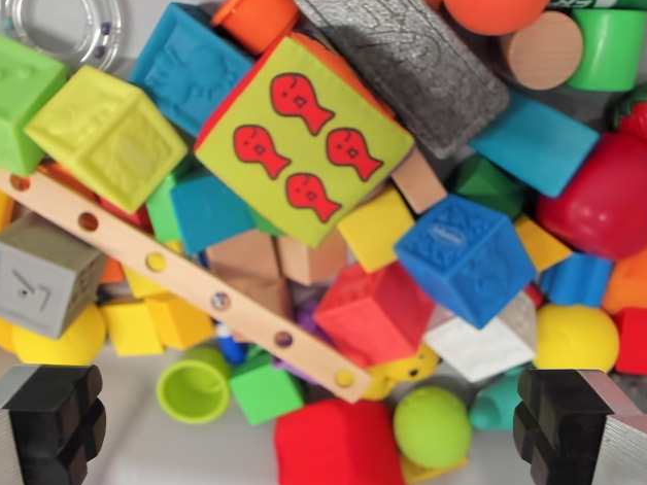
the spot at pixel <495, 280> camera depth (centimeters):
31.2
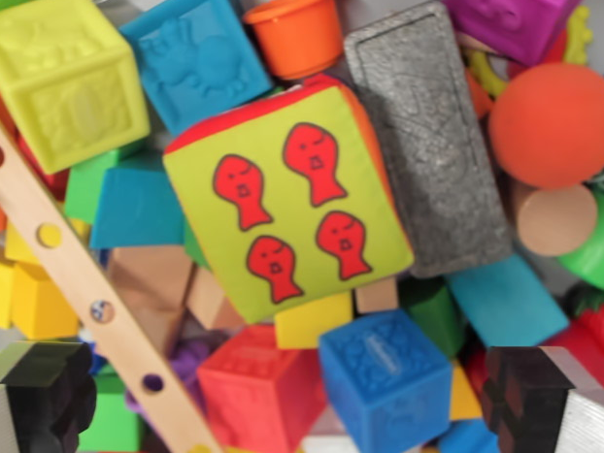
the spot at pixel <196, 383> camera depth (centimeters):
31.1
